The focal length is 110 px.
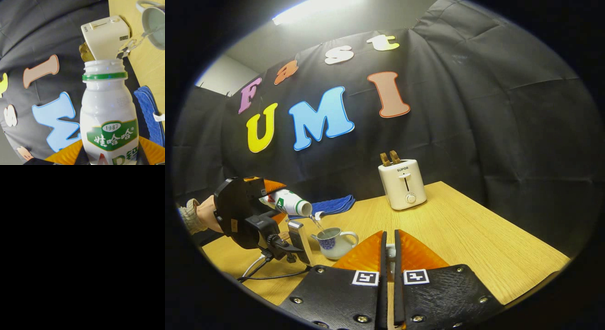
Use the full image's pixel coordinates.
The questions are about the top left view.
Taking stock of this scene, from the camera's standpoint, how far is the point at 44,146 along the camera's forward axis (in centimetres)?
58.8

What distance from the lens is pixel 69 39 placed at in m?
0.626

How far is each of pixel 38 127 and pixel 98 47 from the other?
63.8 cm

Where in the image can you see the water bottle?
(109,127)

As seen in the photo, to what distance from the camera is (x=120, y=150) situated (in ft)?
0.239

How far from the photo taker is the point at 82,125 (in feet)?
0.296

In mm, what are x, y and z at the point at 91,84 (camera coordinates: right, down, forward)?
(8, 2, 86)

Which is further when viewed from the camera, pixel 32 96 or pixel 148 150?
pixel 32 96

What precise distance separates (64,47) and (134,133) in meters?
0.648

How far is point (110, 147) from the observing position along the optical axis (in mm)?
72

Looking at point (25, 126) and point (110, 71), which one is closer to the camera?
point (110, 71)

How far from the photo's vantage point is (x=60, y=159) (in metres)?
0.079

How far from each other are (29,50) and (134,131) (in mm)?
910

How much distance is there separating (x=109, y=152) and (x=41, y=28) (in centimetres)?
90.1

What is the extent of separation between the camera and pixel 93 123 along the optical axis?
79mm

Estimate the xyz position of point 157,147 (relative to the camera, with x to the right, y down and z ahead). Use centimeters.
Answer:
(7.5, 8.0, 7.3)

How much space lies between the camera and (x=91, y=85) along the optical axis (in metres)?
0.086
